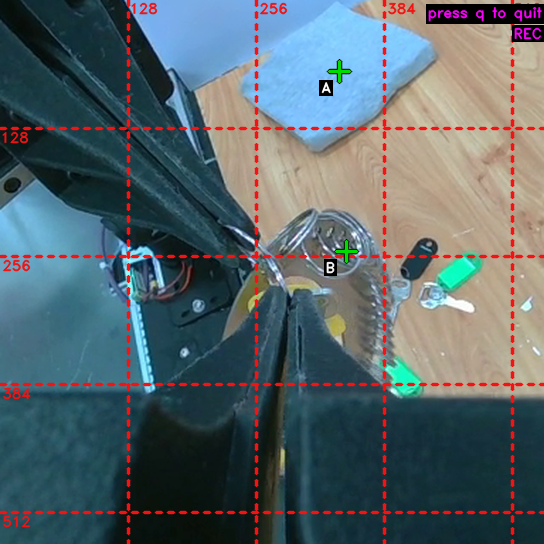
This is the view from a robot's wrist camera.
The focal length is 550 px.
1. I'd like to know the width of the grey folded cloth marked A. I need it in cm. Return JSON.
{"answer_cm": 19.1}
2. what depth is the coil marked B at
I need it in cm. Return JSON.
{"answer_cm": 19.0}
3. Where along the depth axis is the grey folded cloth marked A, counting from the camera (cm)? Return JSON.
{"answer_cm": 67.4}
